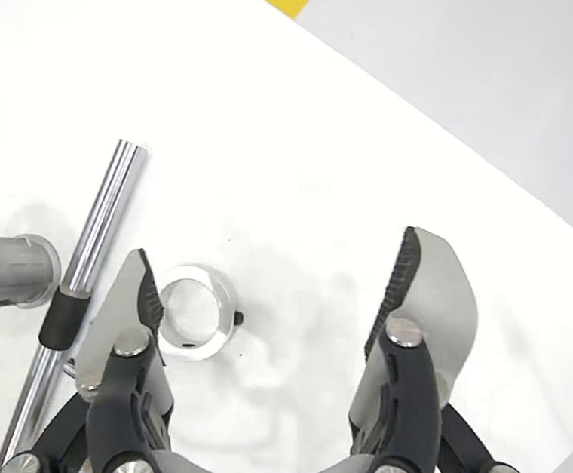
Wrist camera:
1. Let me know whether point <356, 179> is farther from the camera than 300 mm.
No.
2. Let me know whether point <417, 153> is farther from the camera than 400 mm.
No.
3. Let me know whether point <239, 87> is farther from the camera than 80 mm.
Yes.
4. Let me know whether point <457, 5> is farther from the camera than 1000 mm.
No.
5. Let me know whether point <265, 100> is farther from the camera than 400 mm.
No.
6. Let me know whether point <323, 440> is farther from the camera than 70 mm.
Yes.
